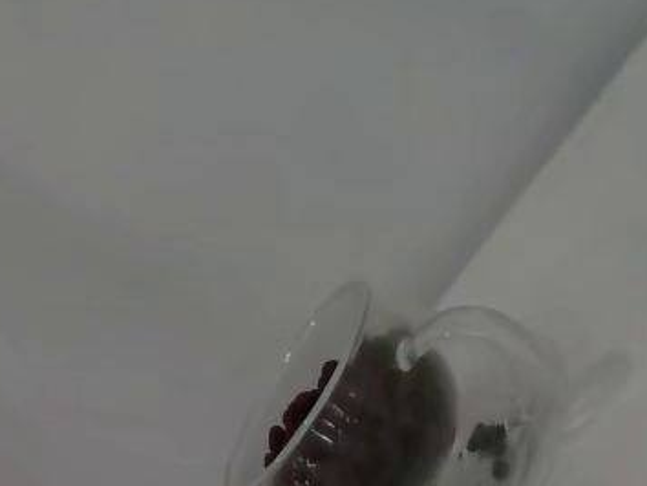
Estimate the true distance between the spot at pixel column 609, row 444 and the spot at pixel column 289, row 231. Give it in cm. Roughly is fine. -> About 22 cm.
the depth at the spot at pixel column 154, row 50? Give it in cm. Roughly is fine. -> Looks like 52 cm.
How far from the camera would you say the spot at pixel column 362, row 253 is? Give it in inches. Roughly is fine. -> Somewhere near 21 in.
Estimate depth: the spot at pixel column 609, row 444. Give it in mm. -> About 360 mm.
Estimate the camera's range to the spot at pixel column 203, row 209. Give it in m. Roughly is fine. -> 0.54 m from the camera.
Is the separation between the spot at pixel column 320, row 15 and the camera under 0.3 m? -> no
